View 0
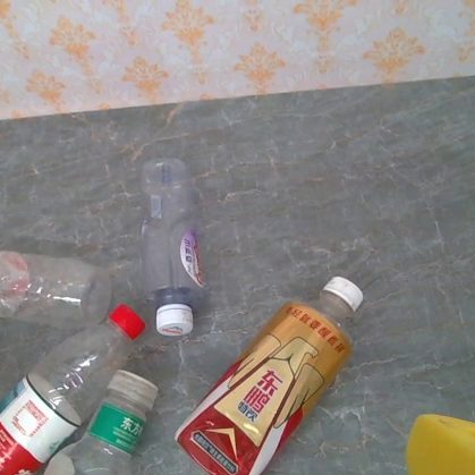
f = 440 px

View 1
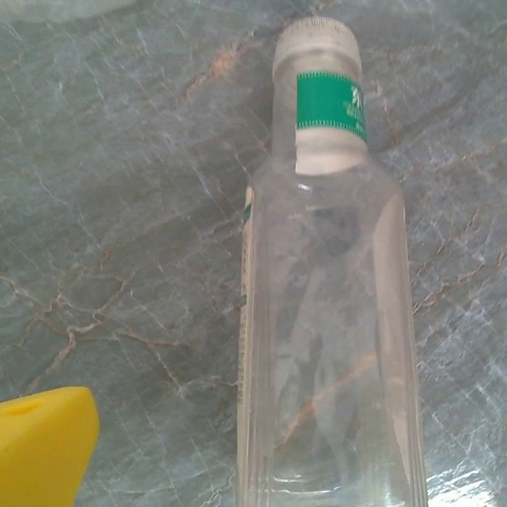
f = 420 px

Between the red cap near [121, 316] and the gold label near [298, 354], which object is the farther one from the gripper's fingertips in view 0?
the red cap
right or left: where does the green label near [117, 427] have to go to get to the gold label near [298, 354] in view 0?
right
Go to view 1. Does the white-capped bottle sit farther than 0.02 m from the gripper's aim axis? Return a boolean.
false
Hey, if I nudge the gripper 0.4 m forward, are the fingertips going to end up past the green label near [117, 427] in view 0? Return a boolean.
true
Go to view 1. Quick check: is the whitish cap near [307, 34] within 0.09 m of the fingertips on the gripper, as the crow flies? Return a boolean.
false
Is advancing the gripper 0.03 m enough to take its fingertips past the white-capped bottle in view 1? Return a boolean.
false
